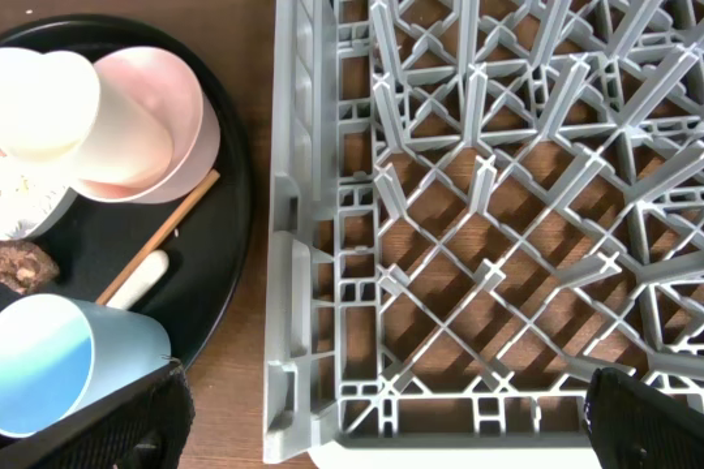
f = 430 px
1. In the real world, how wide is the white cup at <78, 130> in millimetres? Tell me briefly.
roughly 65 millimeters
